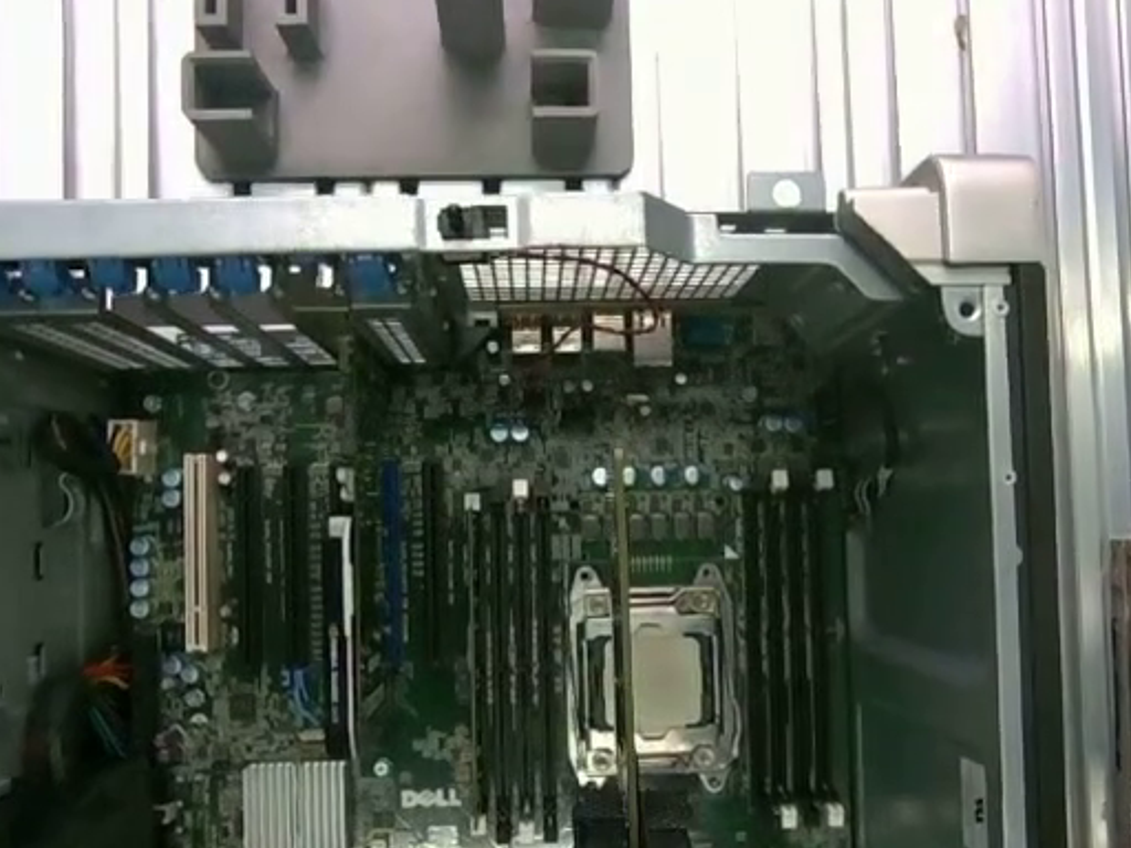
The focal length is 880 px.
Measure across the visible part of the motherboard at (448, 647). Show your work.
True size ≈ 30.5 cm
Opposite edges: (159, 674), (841, 612)
Apparent size = √((841 − 159)² + (674 − 612)²) = 685 px
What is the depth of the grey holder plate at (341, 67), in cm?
39.9
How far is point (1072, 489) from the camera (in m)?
0.431
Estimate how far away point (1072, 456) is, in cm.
43.2
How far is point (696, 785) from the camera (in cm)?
39.2
